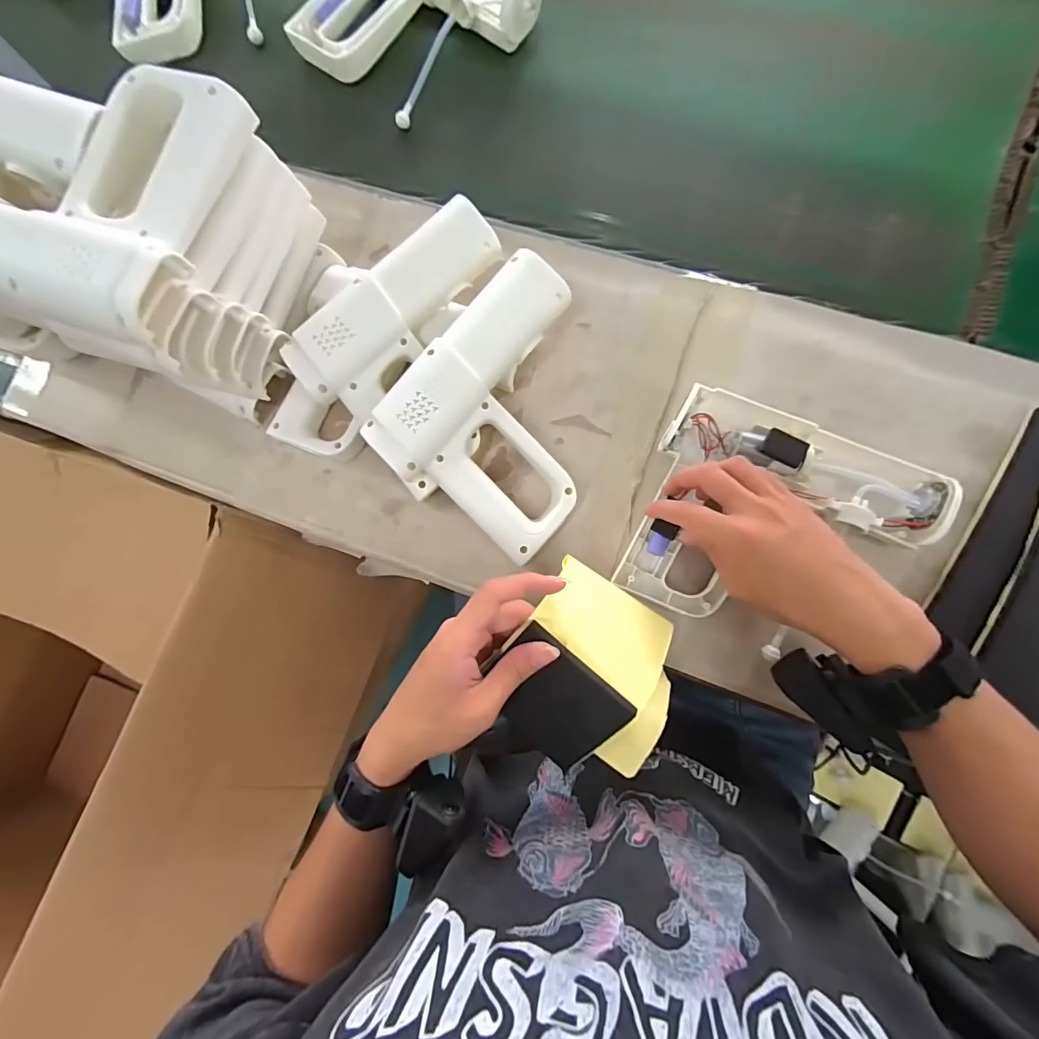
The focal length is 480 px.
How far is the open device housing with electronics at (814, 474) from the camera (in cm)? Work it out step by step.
Edge pixels: (660, 441), (938, 542)
Physical size ≈ 23.8 cm
Size in the image = √((938 - 660)² + (542 - 441)²) = 296 px
Distance = focal length × physical size / size in the image = 480 × 23.8 / 296 = 38.6 cm
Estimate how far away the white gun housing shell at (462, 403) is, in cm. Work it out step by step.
Edge pixels: (570, 289), (401, 479)
Physical size ≈ 21.6 cm
Size in the image = √((570 - 401)² + (479 - 289)²) = 254 px
Distance = focal length × physical size / size in the image = 480 × 21.6 / 254 = 40.8 cm
